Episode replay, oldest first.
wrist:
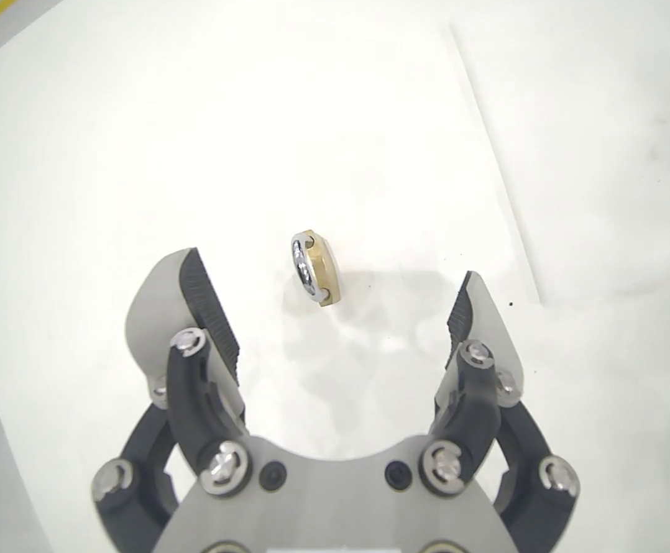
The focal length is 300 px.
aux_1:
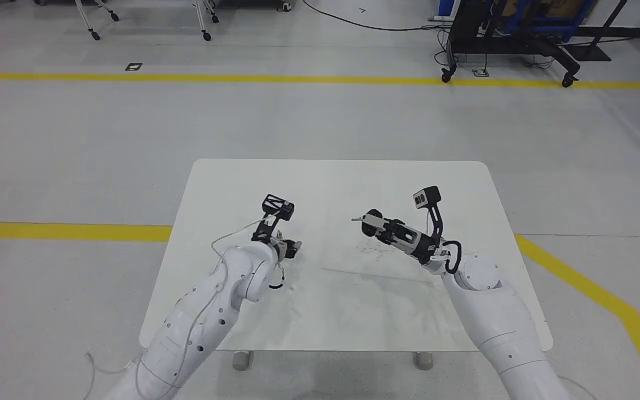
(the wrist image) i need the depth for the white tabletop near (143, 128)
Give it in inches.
8.6 inches
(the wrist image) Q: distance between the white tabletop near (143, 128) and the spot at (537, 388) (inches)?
12.9 inches
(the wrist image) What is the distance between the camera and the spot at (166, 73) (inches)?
8.5 inches
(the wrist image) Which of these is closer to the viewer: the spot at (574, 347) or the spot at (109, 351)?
the spot at (574, 347)
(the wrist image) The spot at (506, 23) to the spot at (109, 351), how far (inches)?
14.3 inches
